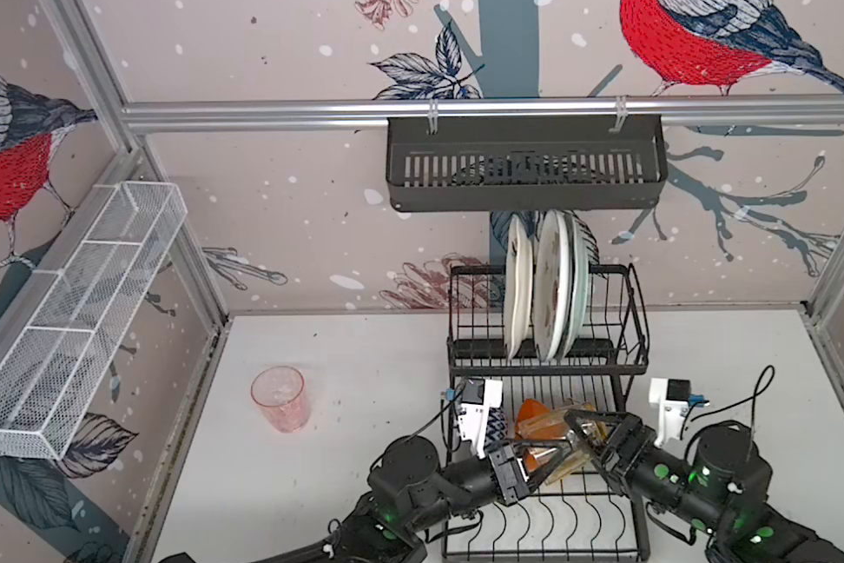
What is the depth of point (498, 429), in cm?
92.7
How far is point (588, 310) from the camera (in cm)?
80.0
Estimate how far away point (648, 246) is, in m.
1.176
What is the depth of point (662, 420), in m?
0.725
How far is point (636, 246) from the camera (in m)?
1.168
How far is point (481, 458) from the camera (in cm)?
69.5
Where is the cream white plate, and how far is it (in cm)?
(518, 259), 76.2 cm
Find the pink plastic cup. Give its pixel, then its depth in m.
(283, 394), 1.021 m
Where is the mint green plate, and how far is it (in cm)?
(568, 248), 76.8 cm
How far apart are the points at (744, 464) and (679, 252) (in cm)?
66.4
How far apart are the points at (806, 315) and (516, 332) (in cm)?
76.6
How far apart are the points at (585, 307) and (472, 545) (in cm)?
37.9
